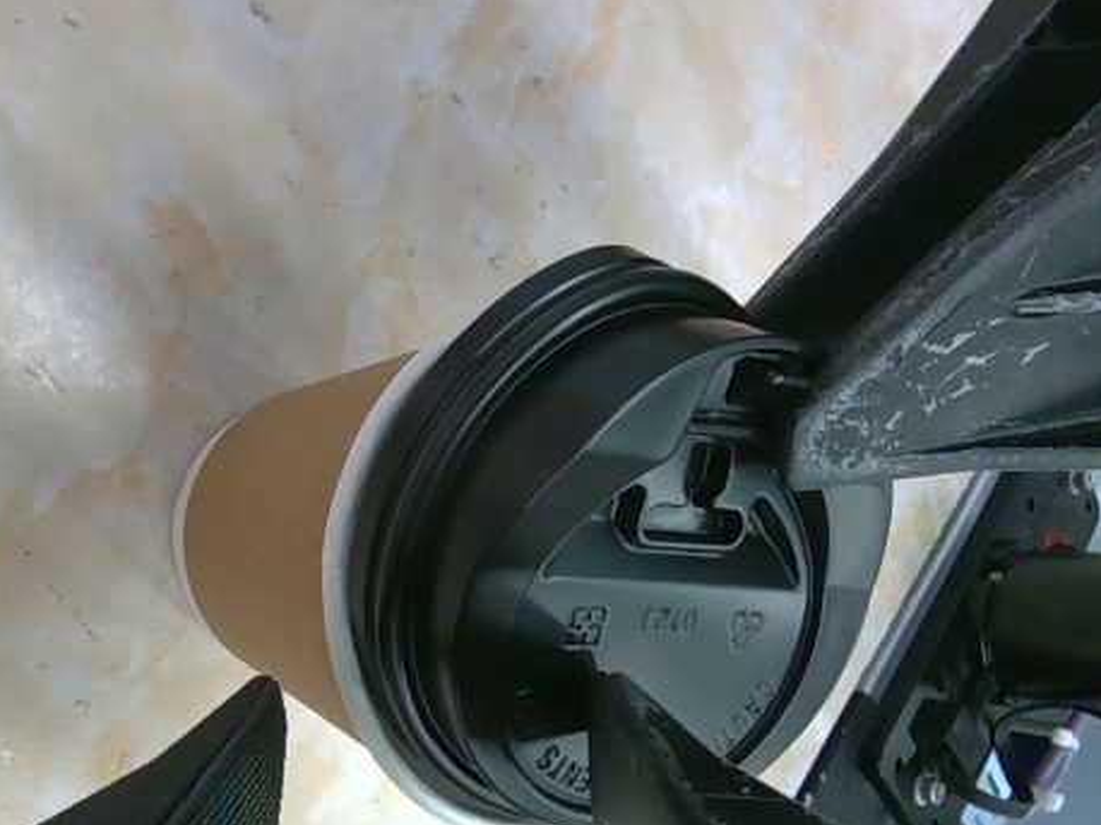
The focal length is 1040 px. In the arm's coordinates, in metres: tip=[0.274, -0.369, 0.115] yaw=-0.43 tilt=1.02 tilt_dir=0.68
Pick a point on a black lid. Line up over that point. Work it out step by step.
Black lid: at (592, 539)
Spot straight below the gripper: (435, 700)
Gap right in the picture ≈ 0.009 m
Gap up in the picture ≈ 0.023 m
Picture right, in the arm's axes = (cos(yaw), sin(yaw)) = (cos(-0.43), sin(-0.43)) = (0.909, -0.417)
Picture up, in the arm's axes = (-sin(yaw), cos(yaw)) = (0.417, 0.909)
Move = gap right · picture right + gap up · picture up = 0.009 · (0.909, -0.417) + 0.023 · (0.417, 0.909) = (0.018, 0.017) m
Target = tip + move = (0.274, -0.369) + (0.018, 0.017) = (0.292, -0.352) m
Distance to move = √(0.018² + 0.017²) = 0.025 m
Already lined up (within 0.02 m)? 0.025 ≥ 0.02, so no
